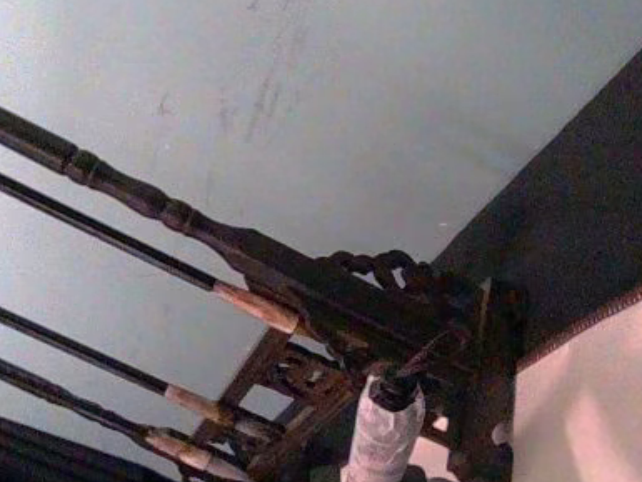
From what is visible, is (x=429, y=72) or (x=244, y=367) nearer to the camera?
(x=244, y=367)

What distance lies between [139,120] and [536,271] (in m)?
0.29

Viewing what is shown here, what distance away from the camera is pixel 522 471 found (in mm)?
249

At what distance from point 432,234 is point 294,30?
0.18 m

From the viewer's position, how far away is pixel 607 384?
224 millimetres

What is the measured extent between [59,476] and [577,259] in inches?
39.39

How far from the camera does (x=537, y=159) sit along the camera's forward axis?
0.38 meters

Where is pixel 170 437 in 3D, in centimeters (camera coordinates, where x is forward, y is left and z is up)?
(43.4, 10.0, -13.2)

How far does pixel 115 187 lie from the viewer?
259 mm

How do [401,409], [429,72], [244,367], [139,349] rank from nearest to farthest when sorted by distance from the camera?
[401,409] < [244,367] < [429,72] < [139,349]

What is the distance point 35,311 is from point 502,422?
61.8cm

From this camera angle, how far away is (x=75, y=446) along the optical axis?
3.515 ft

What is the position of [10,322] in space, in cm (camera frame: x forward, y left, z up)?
(35.6, 16.8, -4.4)

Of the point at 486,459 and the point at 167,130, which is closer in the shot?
the point at 486,459

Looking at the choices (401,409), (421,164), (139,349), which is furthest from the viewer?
(139,349)

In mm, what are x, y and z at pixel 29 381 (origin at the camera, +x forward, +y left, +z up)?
(424, 189, -91)

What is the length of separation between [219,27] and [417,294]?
204 mm

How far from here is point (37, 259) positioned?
651 mm

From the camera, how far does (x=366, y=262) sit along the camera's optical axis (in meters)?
0.29

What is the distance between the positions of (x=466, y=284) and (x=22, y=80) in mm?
343

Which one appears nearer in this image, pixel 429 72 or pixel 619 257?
pixel 619 257

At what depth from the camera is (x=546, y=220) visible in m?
0.34

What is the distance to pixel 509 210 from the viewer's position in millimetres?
389
